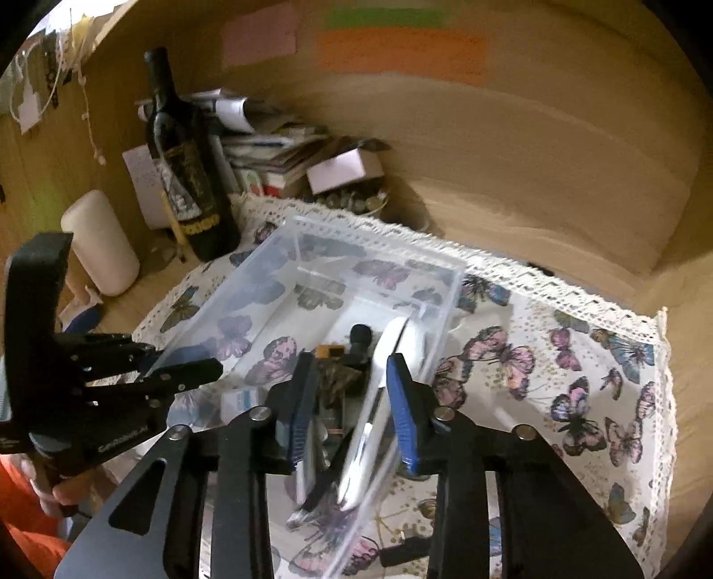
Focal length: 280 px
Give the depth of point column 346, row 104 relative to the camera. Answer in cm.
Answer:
approx. 29.5 cm
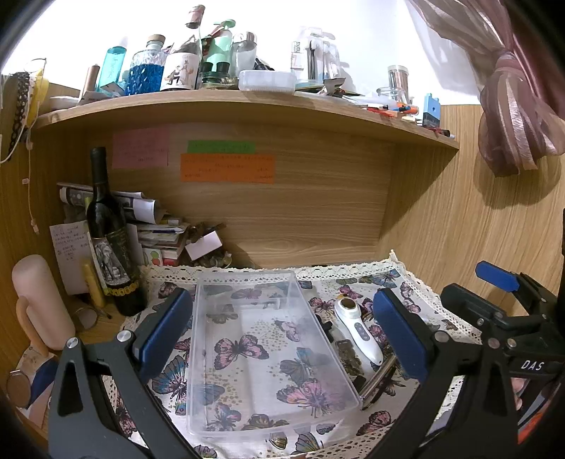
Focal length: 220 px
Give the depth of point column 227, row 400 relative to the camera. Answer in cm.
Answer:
approx. 19.7 cm
